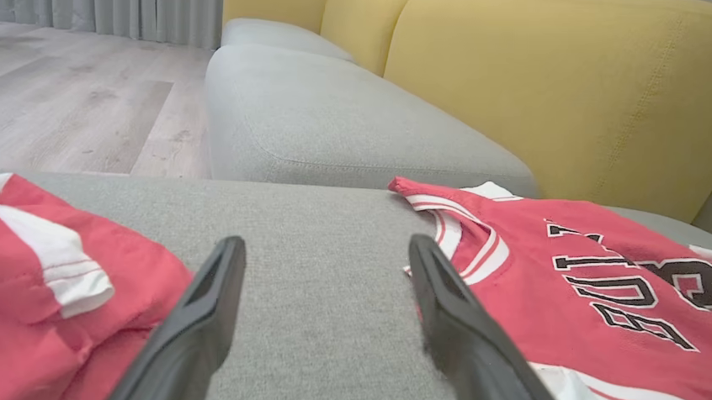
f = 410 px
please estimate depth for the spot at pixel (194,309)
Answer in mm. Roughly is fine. Approximately 75 mm
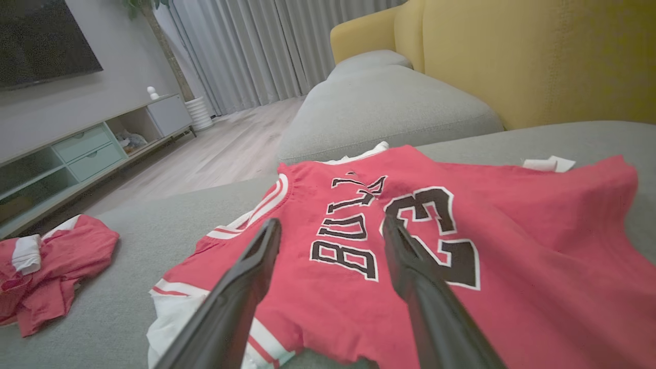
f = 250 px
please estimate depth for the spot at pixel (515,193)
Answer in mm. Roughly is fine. Approximately 206 mm
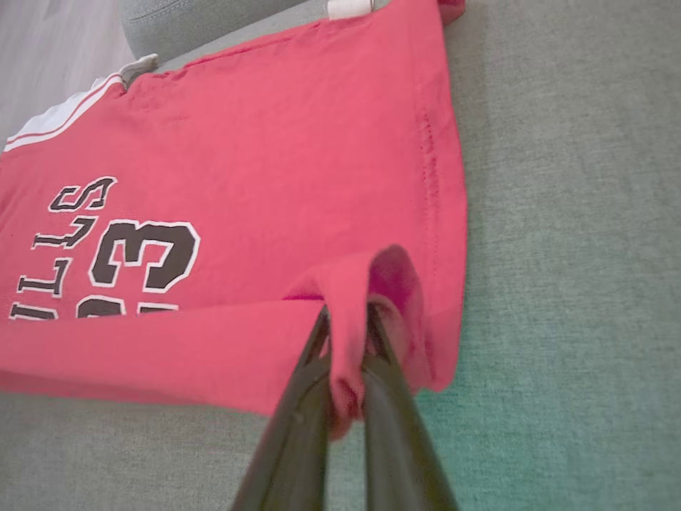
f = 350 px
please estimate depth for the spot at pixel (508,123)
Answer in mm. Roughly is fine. Approximately 172 mm
